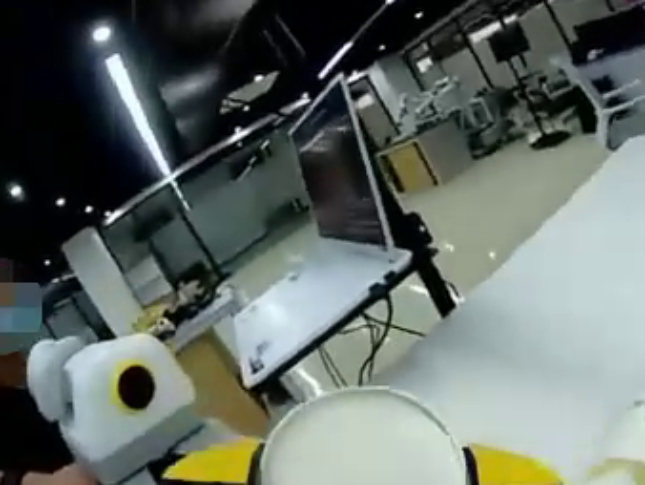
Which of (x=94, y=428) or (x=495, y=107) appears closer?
(x=94, y=428)

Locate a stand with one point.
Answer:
[415,239]

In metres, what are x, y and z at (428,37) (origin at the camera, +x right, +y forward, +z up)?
(1.457, 5.083, 2.967)

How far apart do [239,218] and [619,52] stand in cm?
515.6

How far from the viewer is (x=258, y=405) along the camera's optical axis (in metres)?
1.790

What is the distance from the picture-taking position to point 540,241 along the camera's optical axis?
66.8 centimetres

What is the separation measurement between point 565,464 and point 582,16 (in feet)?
16.795

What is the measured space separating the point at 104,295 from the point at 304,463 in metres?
5.619

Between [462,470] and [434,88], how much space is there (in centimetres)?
541.6

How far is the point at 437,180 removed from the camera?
180.90 inches

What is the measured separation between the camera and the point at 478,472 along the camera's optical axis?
83mm

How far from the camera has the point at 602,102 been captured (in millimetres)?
1507

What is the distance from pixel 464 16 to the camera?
15.216 ft

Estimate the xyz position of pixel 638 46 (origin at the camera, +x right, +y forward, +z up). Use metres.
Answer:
(2.825, 2.493, 1.849)

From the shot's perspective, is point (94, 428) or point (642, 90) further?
point (642, 90)

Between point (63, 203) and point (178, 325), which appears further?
point (63, 203)

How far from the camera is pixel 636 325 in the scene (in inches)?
13.67

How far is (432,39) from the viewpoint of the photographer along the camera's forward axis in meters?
5.075
